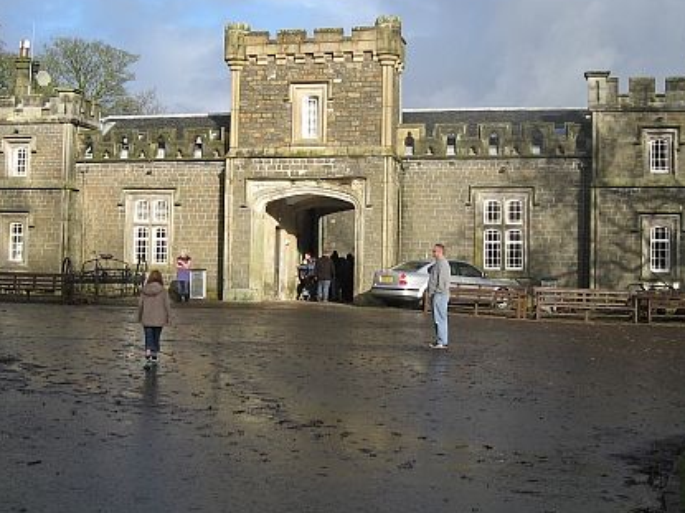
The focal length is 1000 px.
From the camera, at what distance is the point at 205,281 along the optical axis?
105 ft

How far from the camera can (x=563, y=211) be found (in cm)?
3018

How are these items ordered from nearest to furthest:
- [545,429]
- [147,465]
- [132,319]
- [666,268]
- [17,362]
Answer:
[147,465] → [545,429] → [17,362] → [132,319] → [666,268]

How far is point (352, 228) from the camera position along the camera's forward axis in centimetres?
3668

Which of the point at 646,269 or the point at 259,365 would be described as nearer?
the point at 259,365

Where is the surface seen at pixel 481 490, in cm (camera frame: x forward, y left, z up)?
(785, -107, -181)

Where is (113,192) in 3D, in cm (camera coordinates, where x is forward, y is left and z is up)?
(3327, 770, 216)

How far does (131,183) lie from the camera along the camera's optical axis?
33059mm

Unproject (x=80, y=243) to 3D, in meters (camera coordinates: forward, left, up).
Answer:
(33.77, 8.94, 0.45)

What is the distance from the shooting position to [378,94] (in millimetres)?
30084

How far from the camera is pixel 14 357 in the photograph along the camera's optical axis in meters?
15.1

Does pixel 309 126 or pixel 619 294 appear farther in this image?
pixel 309 126

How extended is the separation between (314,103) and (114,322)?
1172 centimetres

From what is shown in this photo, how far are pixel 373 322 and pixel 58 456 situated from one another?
1475 centimetres

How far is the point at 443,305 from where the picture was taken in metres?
17.3

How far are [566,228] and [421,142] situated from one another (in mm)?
5109

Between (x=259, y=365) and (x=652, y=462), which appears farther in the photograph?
(x=259, y=365)

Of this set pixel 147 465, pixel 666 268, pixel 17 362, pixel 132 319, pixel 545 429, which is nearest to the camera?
pixel 147 465

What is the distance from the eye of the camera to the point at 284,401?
1158cm

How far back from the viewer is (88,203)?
33.7 meters

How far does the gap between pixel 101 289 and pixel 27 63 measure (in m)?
9.31

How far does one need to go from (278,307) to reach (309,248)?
8.17m

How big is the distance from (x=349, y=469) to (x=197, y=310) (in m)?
17.8
